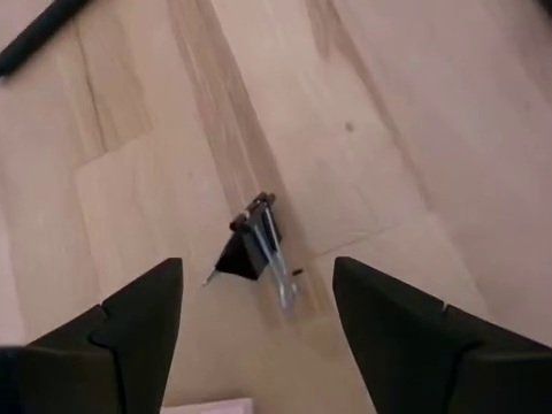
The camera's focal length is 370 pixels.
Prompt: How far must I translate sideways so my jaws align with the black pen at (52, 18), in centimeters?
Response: 10.1 cm left.

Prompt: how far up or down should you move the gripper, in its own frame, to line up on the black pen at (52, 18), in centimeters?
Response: 8.1 cm up.

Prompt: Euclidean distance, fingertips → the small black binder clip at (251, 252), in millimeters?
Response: 32 mm.

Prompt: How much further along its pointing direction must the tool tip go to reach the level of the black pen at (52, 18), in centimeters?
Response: 12.4 cm.

